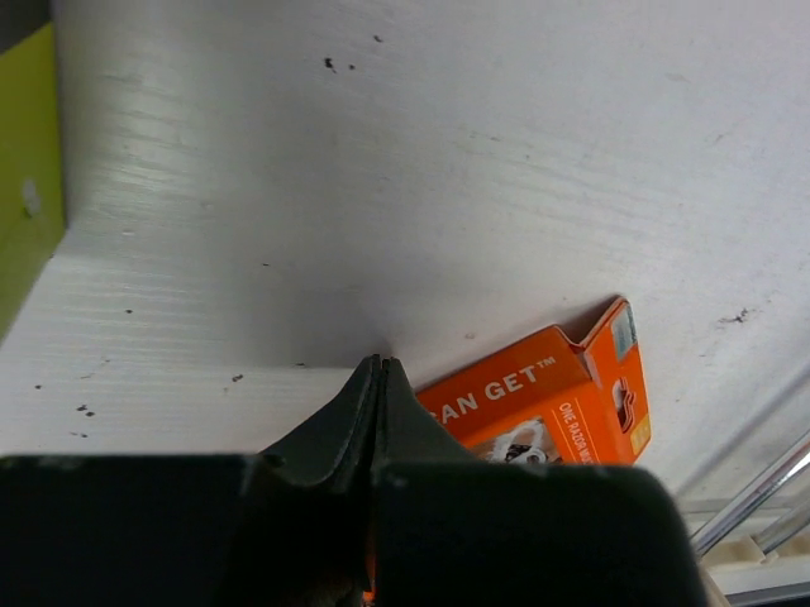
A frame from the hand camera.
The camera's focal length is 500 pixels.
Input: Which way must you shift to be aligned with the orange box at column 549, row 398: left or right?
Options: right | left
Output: right
